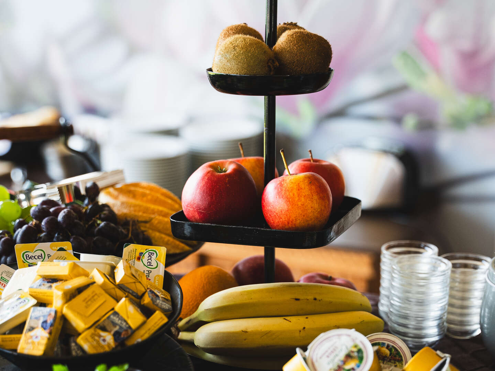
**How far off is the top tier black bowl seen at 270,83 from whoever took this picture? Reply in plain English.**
From where the picture was taken, the top tier black bowl seen at 270,83 is about 25.6 in away.

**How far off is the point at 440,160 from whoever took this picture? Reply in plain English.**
From where the picture was taken, the point at 440,160 is about 64.0 in away.

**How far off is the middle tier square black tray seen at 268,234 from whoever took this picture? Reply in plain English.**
From where the picture was taken, the middle tier square black tray seen at 268,234 is about 26.2 in away.

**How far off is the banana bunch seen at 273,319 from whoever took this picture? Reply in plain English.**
From where the picture was taken, the banana bunch seen at 273,319 is about 27.5 in away.

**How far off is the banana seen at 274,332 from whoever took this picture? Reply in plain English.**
From where the picture was taken, the banana seen at 274,332 is about 27.0 in away.

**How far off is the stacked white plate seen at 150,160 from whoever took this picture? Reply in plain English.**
From where the picture was taken, the stacked white plate seen at 150,160 is about 59.0 in away.

